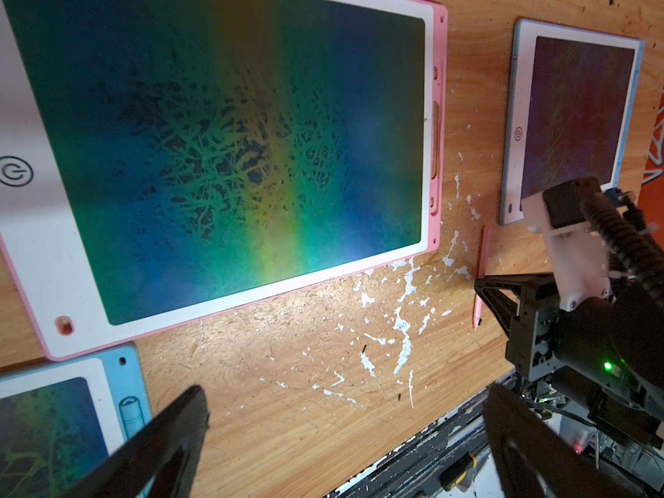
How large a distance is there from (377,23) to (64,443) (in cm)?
31.2

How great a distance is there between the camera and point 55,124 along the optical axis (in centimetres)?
13.6

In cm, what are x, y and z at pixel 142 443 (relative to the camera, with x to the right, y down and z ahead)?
(-4.7, 4.6, 7.4)

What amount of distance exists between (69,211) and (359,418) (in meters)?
0.272

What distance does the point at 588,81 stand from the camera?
31.6cm

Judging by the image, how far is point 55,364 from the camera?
159 millimetres

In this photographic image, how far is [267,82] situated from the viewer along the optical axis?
0.170 m

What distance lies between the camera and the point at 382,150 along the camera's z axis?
21.6 centimetres

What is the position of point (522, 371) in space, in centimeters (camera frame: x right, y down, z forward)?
(16.7, 10.0, 23.8)

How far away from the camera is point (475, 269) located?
0.309 m

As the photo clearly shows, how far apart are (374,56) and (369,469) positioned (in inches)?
14.63

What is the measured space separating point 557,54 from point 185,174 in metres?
0.375

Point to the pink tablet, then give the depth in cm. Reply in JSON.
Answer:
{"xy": [218, 164], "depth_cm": 16.9}

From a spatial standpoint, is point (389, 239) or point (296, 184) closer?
point (296, 184)

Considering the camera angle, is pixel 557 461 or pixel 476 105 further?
pixel 476 105

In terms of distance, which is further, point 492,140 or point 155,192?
point 492,140

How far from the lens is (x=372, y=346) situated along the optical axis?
10.43 inches

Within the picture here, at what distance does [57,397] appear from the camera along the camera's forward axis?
0.162 m
